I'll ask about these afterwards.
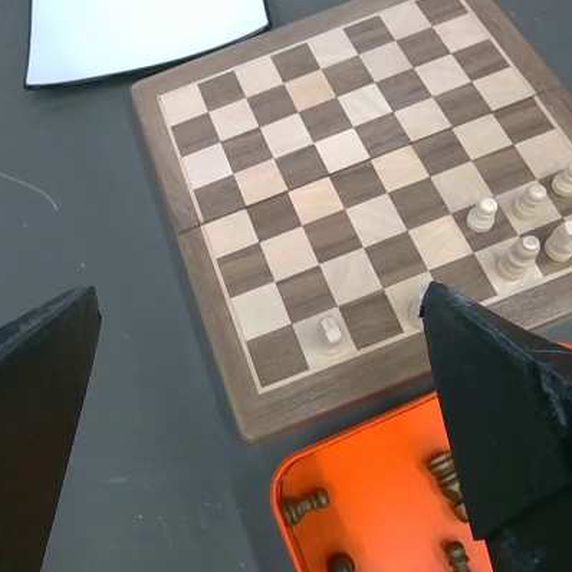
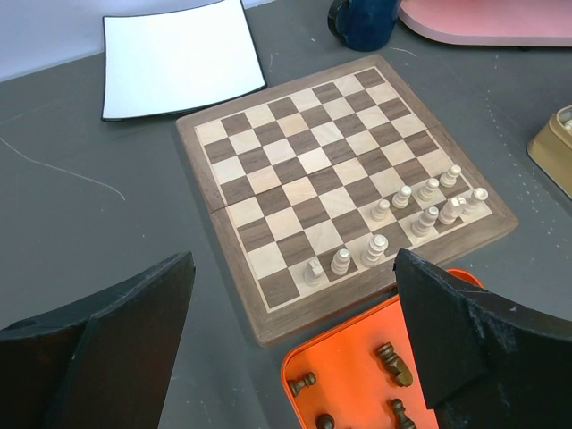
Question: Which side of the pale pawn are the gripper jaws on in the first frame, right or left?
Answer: Left

